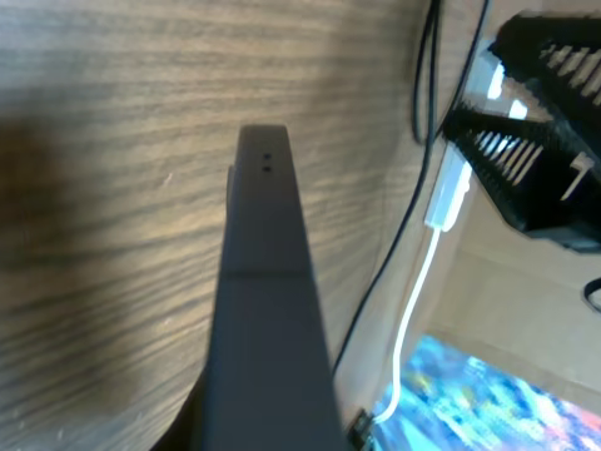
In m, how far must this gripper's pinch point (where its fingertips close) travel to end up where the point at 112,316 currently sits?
0.058

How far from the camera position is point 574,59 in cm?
15.2

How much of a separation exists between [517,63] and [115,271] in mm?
157

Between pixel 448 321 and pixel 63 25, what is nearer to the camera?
pixel 63 25

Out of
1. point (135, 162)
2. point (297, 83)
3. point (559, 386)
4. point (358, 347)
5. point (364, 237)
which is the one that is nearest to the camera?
point (135, 162)

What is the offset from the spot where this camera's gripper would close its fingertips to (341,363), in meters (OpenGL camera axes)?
(0.047, -0.095, -0.289)

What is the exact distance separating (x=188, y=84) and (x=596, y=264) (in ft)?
2.788

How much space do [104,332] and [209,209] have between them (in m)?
0.055

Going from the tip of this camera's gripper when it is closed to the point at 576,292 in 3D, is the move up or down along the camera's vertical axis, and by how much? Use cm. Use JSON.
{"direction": "down", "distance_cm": 8.8}

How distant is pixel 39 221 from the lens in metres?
0.093

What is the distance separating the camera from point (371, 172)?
282 millimetres

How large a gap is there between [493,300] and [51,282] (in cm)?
88.9

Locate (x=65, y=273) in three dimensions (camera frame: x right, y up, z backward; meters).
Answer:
(-0.063, -0.013, -0.104)

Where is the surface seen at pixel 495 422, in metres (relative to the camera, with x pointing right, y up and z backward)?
(0.419, -0.427, -0.913)

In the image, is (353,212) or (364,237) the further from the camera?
(364,237)

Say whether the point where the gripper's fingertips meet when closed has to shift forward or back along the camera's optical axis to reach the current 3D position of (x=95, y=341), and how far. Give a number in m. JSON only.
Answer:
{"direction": "forward", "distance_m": 0.026}

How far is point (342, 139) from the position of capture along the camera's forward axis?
226mm

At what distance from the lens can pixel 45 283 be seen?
0.100m

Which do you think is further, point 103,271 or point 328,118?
point 328,118

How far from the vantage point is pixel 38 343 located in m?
0.104

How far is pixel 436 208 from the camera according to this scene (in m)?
0.479

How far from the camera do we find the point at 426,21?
0.889 feet

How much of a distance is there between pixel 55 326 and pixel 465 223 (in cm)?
82.5

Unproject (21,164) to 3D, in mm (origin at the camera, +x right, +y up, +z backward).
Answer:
(-62, 14, -85)

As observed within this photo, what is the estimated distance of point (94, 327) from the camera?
4.67 inches

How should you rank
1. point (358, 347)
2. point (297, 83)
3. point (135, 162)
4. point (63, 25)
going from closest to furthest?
1. point (63, 25)
2. point (135, 162)
3. point (297, 83)
4. point (358, 347)

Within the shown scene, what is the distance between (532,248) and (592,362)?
23.0 cm
